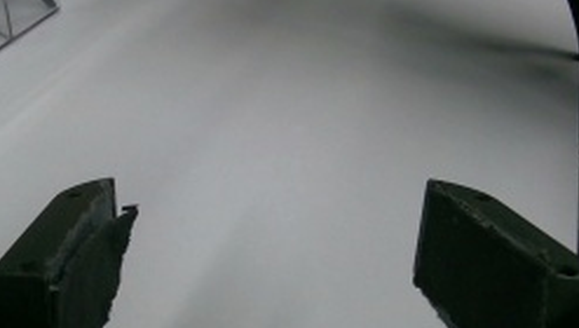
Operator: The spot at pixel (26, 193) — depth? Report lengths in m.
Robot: 0.202 m
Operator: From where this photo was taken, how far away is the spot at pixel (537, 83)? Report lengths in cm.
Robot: 36.0 cm
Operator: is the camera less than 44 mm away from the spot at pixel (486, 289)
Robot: No
